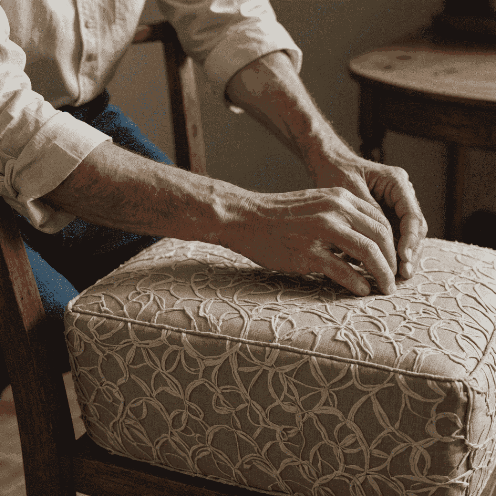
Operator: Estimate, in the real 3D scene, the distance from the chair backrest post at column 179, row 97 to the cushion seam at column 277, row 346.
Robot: 0.63m.
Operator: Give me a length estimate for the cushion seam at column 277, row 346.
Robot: 0.46m.
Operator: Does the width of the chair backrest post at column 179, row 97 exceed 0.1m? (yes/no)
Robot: No.
